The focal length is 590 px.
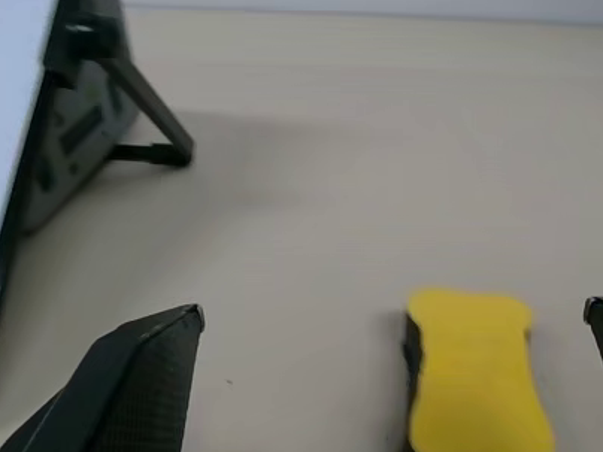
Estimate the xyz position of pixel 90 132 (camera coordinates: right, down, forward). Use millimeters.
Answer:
(-96, -43, 279)

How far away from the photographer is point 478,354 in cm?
17.1

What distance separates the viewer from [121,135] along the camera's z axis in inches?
12.34

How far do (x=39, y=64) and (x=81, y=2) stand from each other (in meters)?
0.027

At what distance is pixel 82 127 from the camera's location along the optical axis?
26.9 cm

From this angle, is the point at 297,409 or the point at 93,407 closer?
the point at 93,407

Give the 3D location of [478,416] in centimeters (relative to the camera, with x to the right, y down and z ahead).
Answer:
(4.7, 5.1, 15.2)

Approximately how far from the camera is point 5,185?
0.625 ft

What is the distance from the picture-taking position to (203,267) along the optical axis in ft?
0.761

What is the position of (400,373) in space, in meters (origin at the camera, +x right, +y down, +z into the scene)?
(0.032, 0.047, 0.184)

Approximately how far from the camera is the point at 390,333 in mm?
200

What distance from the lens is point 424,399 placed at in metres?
0.158

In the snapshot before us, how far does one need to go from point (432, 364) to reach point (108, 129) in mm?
204

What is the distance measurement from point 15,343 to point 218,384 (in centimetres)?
6.9

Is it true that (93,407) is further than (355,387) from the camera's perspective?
No

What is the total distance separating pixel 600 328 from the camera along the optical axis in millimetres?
97

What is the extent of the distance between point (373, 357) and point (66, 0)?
16.0 cm

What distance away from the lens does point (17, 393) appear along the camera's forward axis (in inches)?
6.93

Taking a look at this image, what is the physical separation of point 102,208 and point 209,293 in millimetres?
80

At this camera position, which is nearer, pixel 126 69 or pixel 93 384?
pixel 93 384

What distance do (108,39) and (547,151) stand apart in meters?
0.242
